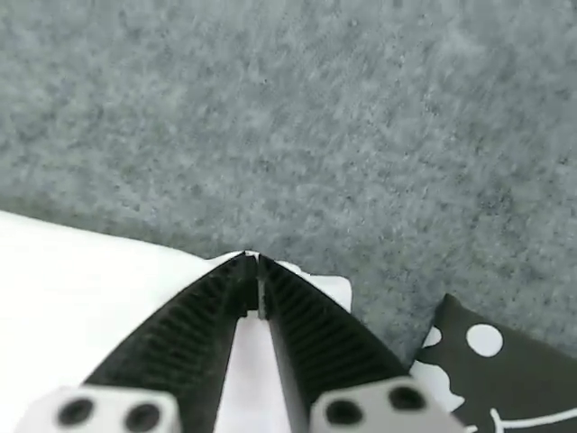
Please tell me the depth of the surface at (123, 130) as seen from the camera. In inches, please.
The camera is 4.9in from the surface at (123, 130).
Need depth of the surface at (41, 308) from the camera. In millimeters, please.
It's about 122mm away.
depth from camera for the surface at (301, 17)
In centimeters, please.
The depth is 12.9cm.
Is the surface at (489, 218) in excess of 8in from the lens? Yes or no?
no
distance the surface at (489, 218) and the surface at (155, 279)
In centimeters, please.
11.6cm or so.
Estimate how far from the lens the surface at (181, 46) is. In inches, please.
It's roughly 4.9in from the lens.
